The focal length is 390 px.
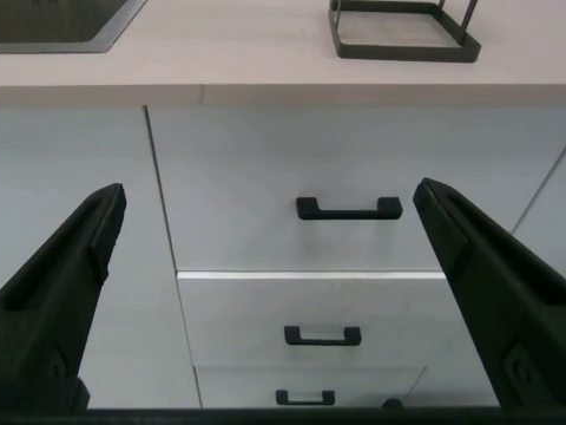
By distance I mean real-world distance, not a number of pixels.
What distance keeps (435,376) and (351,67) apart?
1.788ft

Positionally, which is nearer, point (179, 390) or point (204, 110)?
point (204, 110)

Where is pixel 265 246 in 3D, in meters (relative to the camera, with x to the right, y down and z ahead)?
(-0.020, 0.038, 0.431)

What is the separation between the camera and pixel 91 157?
0.341 m

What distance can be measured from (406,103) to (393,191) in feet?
0.338

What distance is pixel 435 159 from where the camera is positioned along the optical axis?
377 mm

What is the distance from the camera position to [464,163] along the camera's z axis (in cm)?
38.3

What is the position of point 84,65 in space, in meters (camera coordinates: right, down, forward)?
(-0.167, -0.124, 0.312)

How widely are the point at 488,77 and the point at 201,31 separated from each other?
0.892ft

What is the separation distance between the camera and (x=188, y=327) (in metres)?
0.507

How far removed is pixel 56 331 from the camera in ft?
0.251

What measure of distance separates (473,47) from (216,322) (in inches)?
16.24

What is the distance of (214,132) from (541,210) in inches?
13.89

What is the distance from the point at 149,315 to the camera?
0.495m

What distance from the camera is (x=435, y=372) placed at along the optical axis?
648 millimetres

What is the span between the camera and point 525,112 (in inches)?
13.86

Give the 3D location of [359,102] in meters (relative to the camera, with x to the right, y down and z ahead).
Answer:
(0.060, -0.087, 0.314)

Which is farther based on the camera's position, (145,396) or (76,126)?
(145,396)

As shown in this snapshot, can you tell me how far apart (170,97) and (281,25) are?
0.190 meters

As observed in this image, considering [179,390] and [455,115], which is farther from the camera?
[179,390]

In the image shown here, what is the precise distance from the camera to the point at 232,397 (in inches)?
26.03
